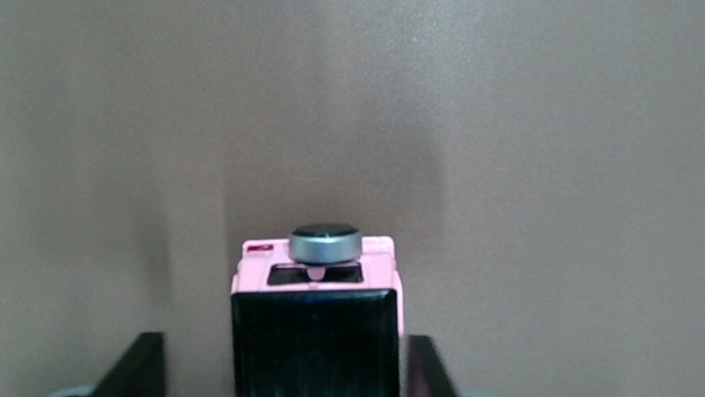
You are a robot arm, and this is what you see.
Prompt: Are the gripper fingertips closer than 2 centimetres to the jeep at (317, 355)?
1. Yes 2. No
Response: 2. No

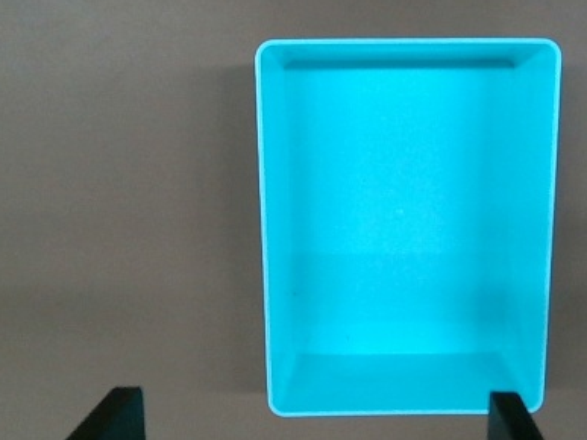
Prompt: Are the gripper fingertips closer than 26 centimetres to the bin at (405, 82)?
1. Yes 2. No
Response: 2. No

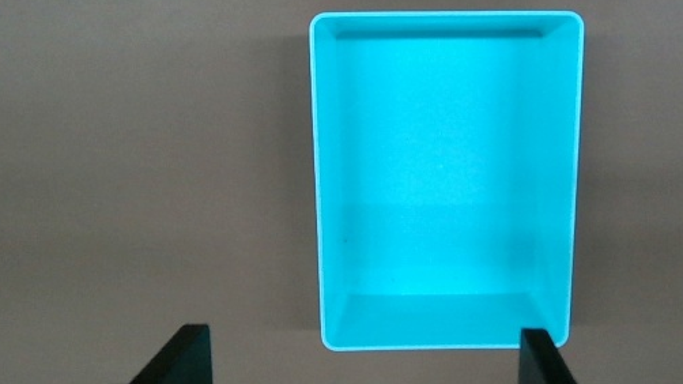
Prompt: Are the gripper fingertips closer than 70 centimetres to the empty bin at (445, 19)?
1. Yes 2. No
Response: 1. Yes

